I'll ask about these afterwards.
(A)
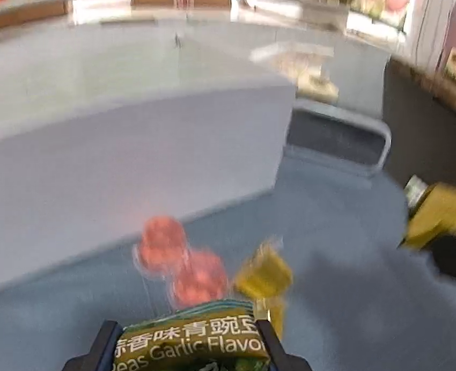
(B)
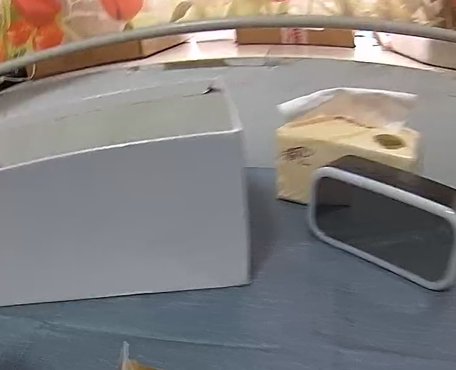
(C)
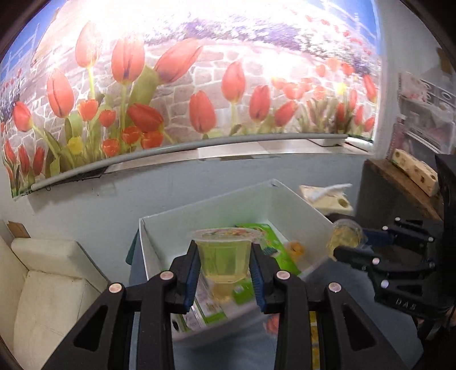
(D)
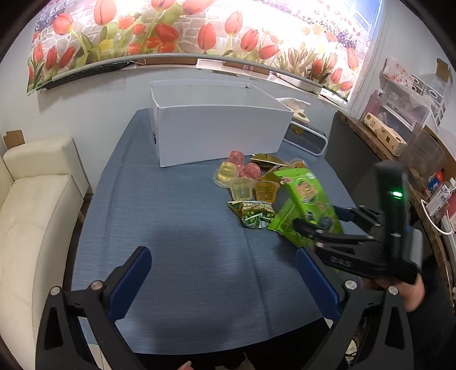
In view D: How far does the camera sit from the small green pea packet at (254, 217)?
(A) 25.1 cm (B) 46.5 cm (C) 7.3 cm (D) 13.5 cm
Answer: A
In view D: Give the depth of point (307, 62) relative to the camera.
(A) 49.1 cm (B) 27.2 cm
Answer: A
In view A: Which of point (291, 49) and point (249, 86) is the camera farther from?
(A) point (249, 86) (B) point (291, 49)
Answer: B
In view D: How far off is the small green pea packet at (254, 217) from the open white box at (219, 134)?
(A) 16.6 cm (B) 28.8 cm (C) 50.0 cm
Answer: A
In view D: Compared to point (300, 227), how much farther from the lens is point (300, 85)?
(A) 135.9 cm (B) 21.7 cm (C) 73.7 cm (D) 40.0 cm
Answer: D
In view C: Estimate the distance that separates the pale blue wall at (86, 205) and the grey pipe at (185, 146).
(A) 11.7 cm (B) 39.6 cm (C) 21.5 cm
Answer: B
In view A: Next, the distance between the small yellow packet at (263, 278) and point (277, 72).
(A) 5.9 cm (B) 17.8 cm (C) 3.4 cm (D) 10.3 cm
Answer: B
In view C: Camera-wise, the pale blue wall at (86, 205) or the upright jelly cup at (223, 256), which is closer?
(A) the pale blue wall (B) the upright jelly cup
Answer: B
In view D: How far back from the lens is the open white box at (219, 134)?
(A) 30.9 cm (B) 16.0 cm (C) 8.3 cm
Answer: A
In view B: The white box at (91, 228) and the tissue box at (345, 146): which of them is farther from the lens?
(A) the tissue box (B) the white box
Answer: A
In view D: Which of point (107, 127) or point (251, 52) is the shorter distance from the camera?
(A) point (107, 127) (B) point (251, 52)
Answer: B
